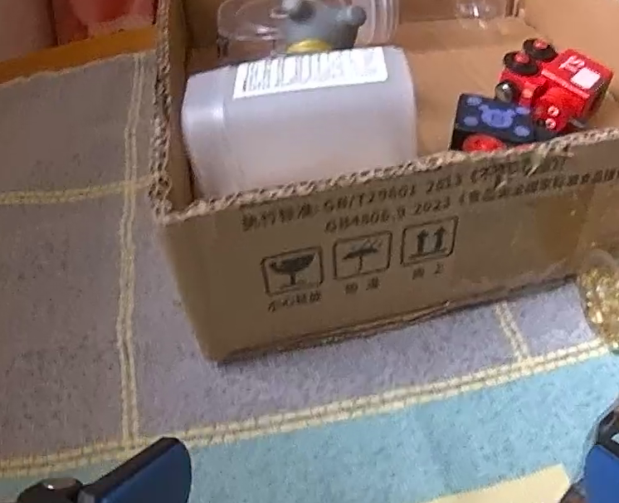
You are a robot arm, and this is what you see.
At what distance from the camera does the spot at pixel (345, 63) appear? Answer in metres.
around 0.219m
For this image, determine the depth of the spot at pixel (147, 80). Answer in metres.
around 0.385m
How far away from the viewer does the spot at pixel (309, 139) sit? Answer in metres.
around 0.218m
Which one is closer up, the spot at pixel (361, 488) or the spot at pixel (59, 197)?
the spot at pixel (361, 488)
0.3m — is the spot at pixel (333, 186) closer than that to the camera? Reply YES or NO.
YES
Guess how far the spot at pixel (175, 159) is from the lens. Answer in metres.
around 0.209m
